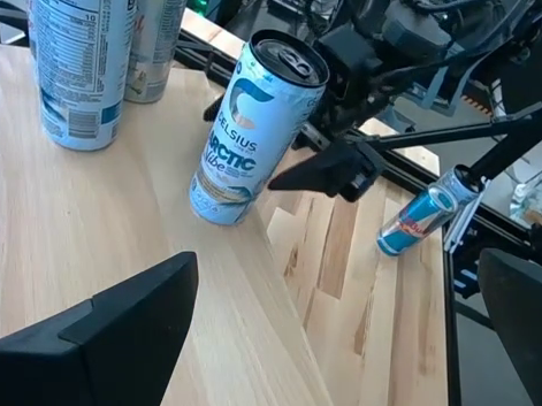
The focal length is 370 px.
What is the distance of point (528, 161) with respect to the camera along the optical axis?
321.0cm

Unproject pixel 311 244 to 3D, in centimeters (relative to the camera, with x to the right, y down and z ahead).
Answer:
(6.1, 6.2, 55.3)

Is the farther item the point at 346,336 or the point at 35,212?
the point at 346,336

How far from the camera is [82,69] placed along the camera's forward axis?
0.838ft

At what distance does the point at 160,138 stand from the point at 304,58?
0.179 metres

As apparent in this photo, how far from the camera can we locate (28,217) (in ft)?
0.893

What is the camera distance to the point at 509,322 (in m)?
0.086

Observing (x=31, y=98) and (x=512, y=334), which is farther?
(x=31, y=98)

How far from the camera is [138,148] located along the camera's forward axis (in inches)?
13.61

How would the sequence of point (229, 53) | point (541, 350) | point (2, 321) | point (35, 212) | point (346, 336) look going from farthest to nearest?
point (229, 53) → point (346, 336) → point (35, 212) → point (2, 321) → point (541, 350)

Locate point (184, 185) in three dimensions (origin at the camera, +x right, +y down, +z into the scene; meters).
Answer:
(-0.076, -0.015, 0.341)

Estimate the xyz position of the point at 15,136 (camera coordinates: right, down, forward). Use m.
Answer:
(-0.198, -0.052, 0.307)

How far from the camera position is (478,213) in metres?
0.754

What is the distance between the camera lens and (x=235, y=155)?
26.3 centimetres

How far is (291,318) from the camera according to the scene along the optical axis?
30.2cm

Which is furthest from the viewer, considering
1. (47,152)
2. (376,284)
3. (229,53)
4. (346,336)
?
(229,53)

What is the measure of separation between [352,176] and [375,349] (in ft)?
0.905

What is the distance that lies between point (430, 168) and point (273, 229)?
44.8 centimetres

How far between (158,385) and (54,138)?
0.914 ft

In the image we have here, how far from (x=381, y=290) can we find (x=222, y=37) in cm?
59.1

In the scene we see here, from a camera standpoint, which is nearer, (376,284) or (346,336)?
(346,336)

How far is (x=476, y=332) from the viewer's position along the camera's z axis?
65.47 inches

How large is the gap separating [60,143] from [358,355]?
40.5 cm
